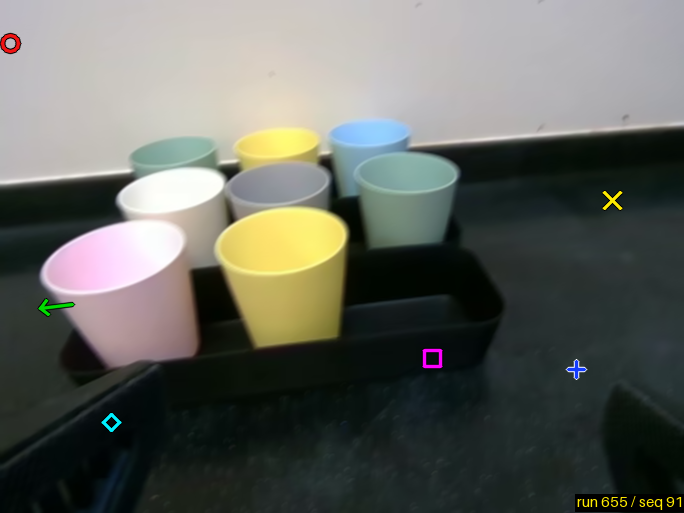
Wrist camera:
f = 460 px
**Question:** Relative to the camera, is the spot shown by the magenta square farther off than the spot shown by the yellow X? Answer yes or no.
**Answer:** No

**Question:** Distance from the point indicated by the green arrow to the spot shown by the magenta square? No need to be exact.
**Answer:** About 314 millimeters

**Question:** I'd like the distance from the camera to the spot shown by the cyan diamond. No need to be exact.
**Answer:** About 82 millimeters

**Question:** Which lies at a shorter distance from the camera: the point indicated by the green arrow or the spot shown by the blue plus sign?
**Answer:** The spot shown by the blue plus sign

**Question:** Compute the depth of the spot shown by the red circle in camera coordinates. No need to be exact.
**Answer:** About 415 millimeters

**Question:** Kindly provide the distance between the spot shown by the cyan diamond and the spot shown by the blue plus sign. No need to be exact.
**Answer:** About 278 millimeters

